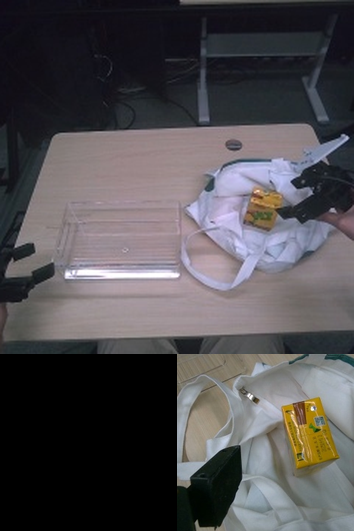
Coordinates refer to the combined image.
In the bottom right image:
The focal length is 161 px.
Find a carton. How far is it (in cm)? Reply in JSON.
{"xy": [310, 436], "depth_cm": 14.8}
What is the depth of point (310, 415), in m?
0.153
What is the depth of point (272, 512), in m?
0.184
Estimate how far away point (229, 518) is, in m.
0.197
